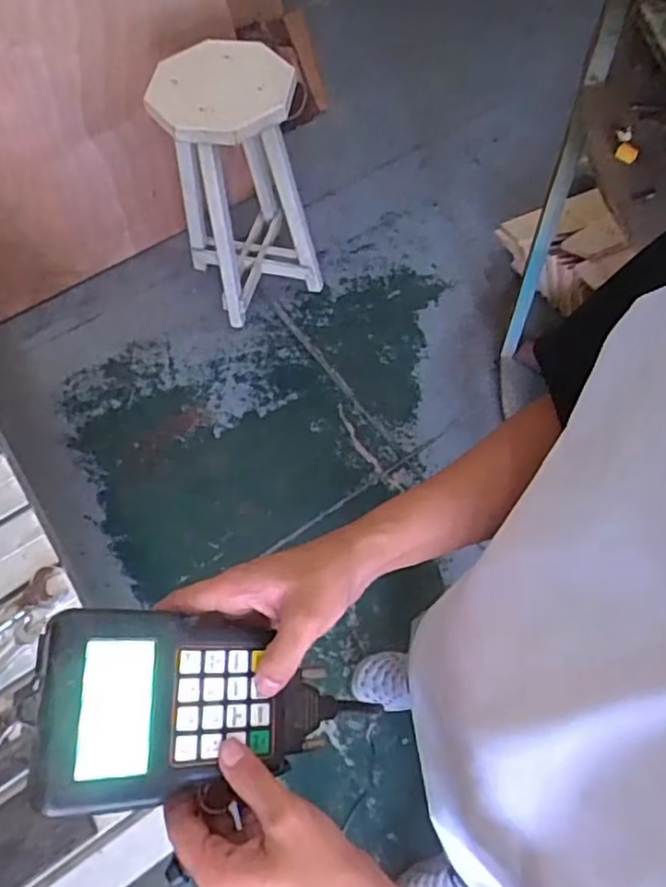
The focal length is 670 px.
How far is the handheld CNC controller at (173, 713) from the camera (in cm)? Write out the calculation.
Edge pixels: (35, 715), (291, 715)
Real size ≈ 15.6 cm
Size in the image = 291 - 35 = 256 px
Distance = focal length * real size / size in the image = 670 * 15.6 / 256 = 40.8 cm
